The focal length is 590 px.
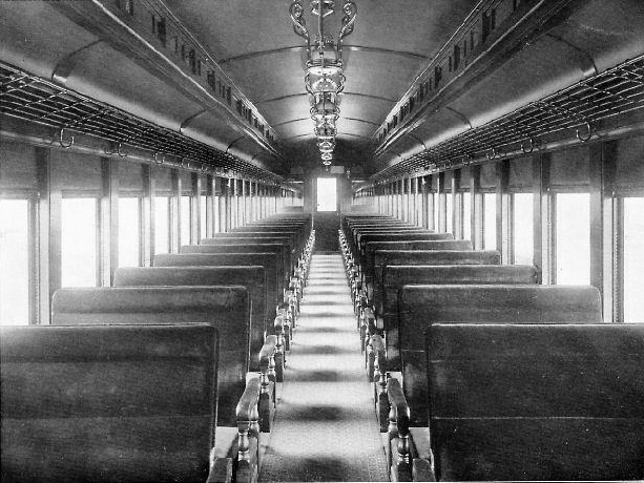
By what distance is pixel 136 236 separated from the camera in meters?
7.50

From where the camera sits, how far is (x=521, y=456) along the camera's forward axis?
8.33ft

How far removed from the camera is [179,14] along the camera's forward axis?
220 inches

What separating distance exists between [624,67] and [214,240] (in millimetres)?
6612

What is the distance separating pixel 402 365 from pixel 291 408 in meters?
1.95

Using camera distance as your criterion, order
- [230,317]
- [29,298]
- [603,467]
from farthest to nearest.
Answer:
[29,298] → [230,317] → [603,467]

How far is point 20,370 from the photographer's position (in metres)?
2.49

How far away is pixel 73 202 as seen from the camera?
18.8 ft

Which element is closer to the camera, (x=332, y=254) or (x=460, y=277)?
(x=460, y=277)

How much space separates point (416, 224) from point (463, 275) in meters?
11.1

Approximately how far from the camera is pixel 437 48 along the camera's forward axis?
22.3ft

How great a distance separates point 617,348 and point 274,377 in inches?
130

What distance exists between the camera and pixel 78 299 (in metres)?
3.84

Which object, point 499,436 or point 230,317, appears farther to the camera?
point 230,317

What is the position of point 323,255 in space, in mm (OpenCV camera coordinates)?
(38, 510, 21156)

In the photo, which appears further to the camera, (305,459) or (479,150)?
(479,150)

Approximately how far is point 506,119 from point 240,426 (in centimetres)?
421

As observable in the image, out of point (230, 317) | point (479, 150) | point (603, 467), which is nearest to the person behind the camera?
point (603, 467)

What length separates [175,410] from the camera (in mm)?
2479

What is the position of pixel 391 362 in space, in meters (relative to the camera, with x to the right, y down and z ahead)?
(0.56, 0.98, 4.77)

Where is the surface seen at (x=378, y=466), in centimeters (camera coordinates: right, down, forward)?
(40, 161, 420)

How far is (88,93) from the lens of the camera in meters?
5.63

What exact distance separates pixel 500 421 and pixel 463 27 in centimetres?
451
